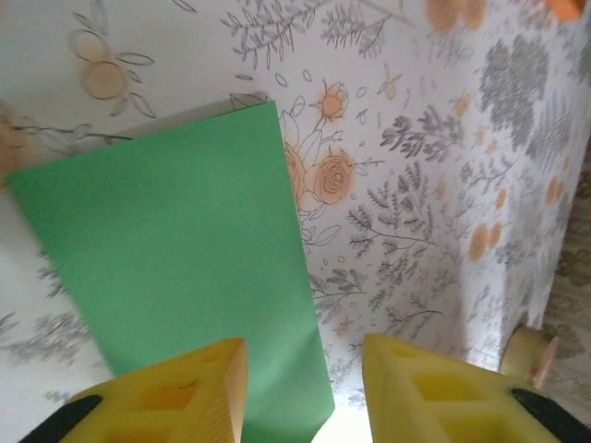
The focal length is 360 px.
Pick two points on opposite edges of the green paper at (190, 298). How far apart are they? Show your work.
Real size ≈ 10.1 cm
Edge pixels: (90, 327), (305, 267)
Size in pixels = √((305 − 90)² + (327 − 267)²) = 223 px
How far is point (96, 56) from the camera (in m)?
0.110
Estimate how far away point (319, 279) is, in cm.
20.3
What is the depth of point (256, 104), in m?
0.152
